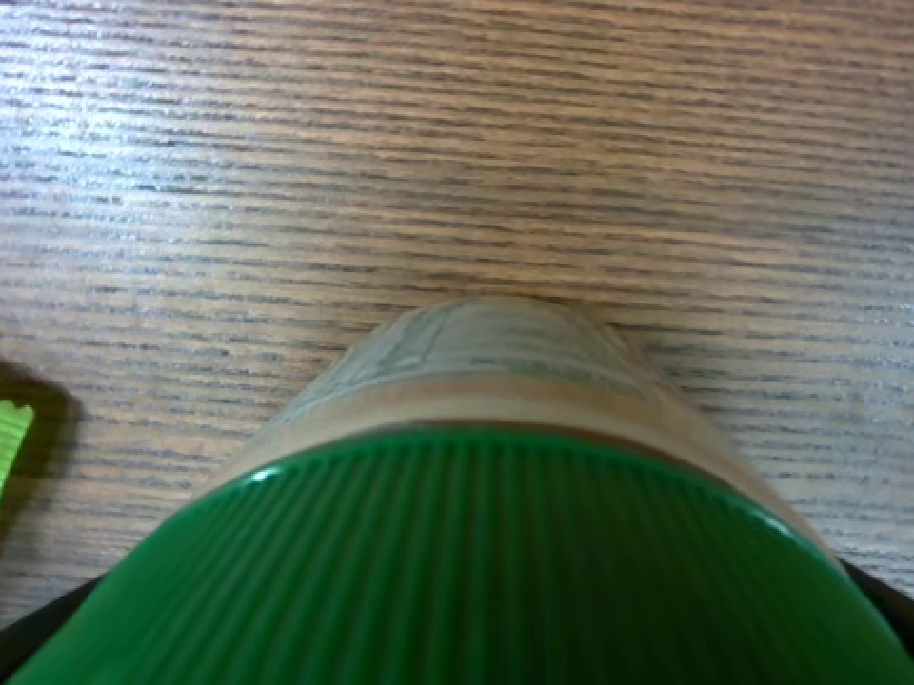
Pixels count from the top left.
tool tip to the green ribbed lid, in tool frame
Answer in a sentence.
The three-part move needed to put the fingertips on the green ribbed lid is 0.004 m to the left, 0.035 m up and 0.034 m back.
